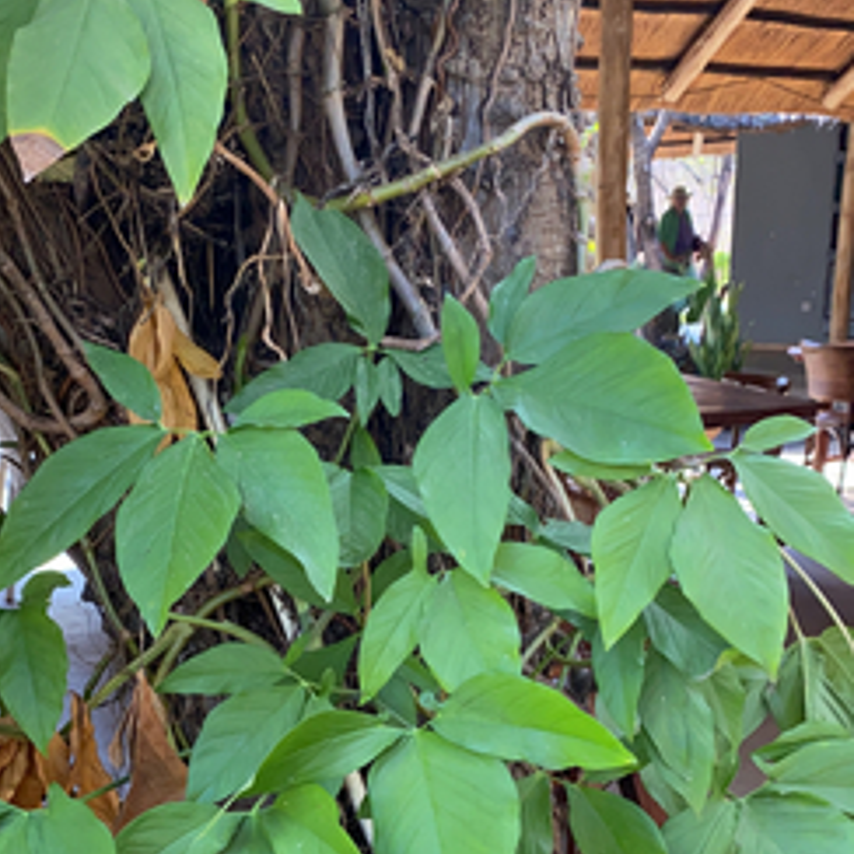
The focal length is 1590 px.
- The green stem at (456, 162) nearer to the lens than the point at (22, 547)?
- Nope
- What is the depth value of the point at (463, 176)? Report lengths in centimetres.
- Approximately 111.4 cm
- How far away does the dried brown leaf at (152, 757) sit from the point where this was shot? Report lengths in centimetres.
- Approximately 102.5 cm
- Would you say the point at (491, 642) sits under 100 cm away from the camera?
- Yep
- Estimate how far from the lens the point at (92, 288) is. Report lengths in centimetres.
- Approximately 115.8 cm
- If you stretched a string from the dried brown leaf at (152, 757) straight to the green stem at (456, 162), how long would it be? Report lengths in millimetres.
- Approximately 450 mm
